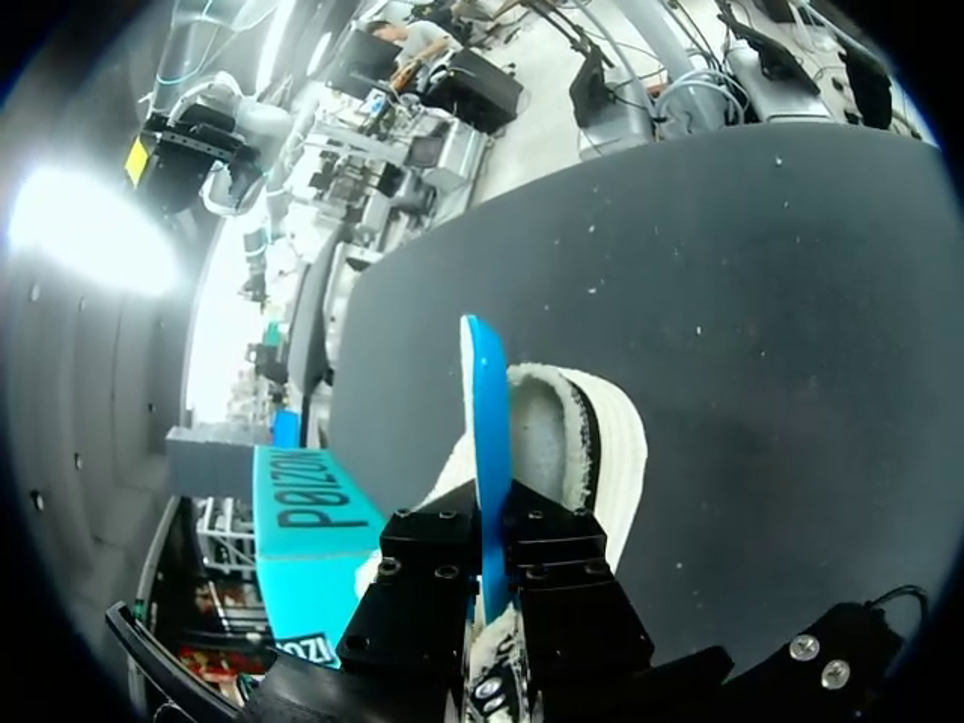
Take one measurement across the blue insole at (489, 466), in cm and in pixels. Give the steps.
Real size ≈ 1.1 cm
Edges: (475, 468), (511, 465)
Size in the image = √((511 − 475)² + (468 − 465)²) = 36 px
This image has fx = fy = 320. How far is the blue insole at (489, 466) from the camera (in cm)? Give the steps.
Distance from the camera = focal length × real size ÷ size in the image = 320 × 1.1 ÷ 36 = 9.8 cm
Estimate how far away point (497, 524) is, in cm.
9.5
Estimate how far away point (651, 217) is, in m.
0.14
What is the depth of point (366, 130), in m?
1.62
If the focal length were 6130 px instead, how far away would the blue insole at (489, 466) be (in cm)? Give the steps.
Distance from the camera = focal length × real size ÷ size in the image = 6130 × 1.1 ÷ 36 = 187.3 cm
